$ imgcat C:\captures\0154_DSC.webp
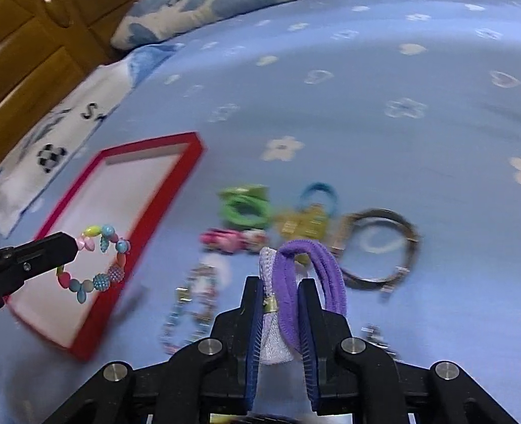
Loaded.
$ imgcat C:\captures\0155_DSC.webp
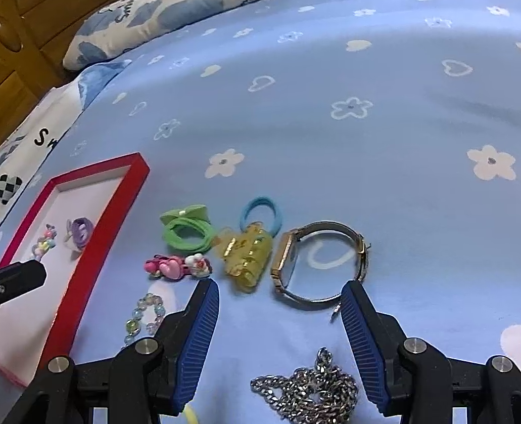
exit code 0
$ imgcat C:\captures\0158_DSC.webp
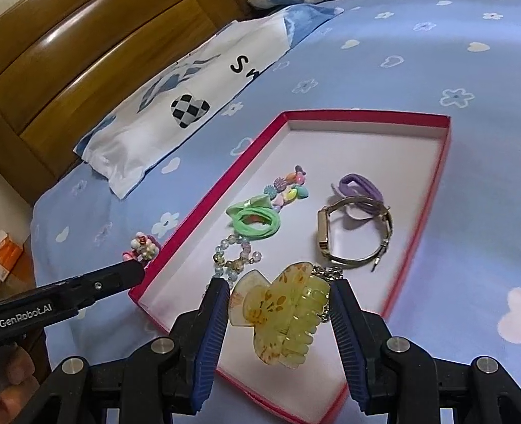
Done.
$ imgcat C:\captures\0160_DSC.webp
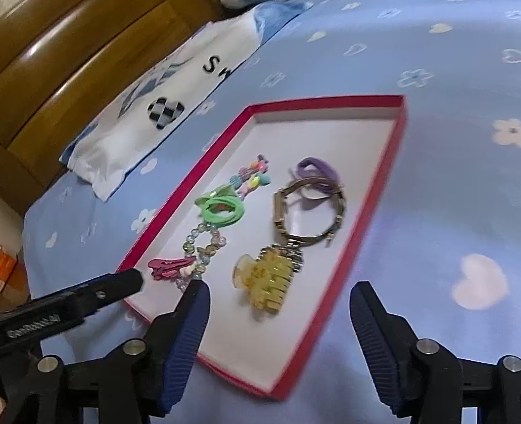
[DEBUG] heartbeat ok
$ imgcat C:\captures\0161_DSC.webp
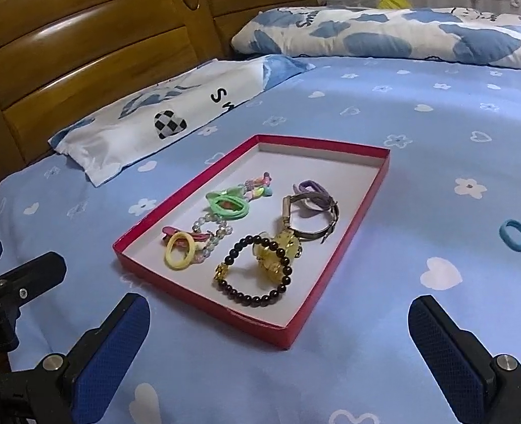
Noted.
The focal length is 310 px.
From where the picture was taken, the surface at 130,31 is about 83.6 centimetres away.
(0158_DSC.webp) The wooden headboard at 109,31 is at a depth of 72.7 centimetres.
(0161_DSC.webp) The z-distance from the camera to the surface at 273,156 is 46.7 centimetres.
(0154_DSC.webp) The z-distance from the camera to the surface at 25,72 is 76.1 centimetres.
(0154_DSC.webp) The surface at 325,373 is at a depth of 6.7 centimetres.
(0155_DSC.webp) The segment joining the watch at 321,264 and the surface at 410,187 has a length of 8.8 centimetres.
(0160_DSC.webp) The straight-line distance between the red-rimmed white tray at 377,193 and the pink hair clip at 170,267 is 19.6 centimetres.
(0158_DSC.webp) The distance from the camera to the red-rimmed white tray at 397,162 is 27.5 centimetres.
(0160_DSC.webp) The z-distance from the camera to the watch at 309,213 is 26.4 centimetres.
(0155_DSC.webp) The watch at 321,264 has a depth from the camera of 19.9 centimetres.
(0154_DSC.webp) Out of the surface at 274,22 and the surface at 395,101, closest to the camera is the surface at 395,101.
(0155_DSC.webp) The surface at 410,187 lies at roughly 20.9 centimetres from the camera.
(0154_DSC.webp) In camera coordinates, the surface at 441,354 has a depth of 14.0 centimetres.
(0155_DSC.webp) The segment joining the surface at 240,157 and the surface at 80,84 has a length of 67.5 centimetres.
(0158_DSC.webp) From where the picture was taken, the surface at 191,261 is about 30.8 centimetres away.
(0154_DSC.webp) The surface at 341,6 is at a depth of 57.9 centimetres.
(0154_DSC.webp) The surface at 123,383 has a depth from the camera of 6.0 centimetres.
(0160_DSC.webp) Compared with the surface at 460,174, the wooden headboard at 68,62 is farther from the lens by 50.4 centimetres.
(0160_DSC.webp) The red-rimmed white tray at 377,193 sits 22.9 centimetres from the camera.
